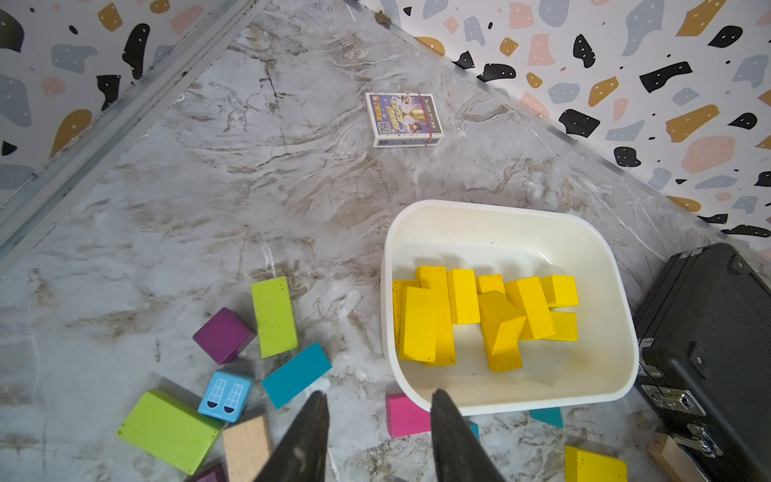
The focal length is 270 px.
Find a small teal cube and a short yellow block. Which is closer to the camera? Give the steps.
Small teal cube: pixel (223, 402), depth ≈ 20.0 cm
Short yellow block: pixel (560, 293), depth ≈ 28.2 cm
Comparison: 20.0 < 28.2
Closer to the camera: small teal cube
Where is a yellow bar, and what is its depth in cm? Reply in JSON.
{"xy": [432, 275], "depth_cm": 26.9}
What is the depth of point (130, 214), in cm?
23.7
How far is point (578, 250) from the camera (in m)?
0.29
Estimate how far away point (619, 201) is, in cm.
39.5
